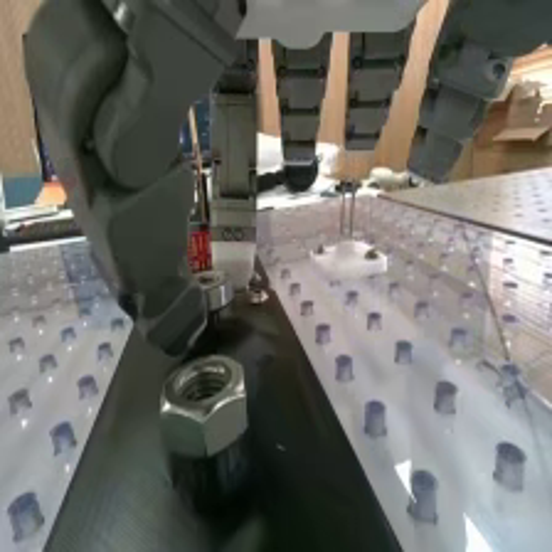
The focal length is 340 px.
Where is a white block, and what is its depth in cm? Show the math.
Pixel: (348, 259)
Edges: (314, 258), (385, 258)
Span in the image = 385 - 314 = 71 px
Actual span ≈ 4.3 cm
Depth = focal length * actual span / span in the image = 340 * 4.3 / 71 = 20.6 cm
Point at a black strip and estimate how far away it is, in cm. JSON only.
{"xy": [294, 474], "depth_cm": 7.8}
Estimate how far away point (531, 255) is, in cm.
20.0
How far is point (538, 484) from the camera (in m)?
0.078
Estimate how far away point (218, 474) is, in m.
0.075
